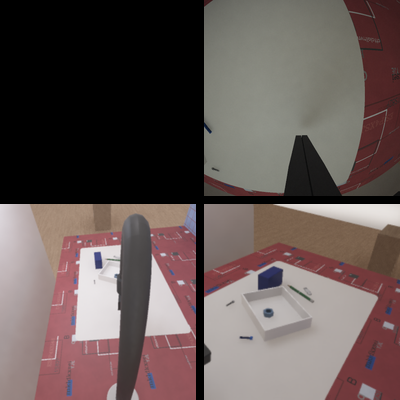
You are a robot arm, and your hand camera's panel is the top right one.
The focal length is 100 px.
Which way is the bolt at 207,127 from the fingertips, left or right, and how far (inches)?
left 6.0
What is the depth value of the bolt at 207,127 (inches)? Just the number.
4.4
In the gripper's own frame, where vertically is the bolt at 207,127 compared with the gripper's line of pointing (inches)?
down 0.3
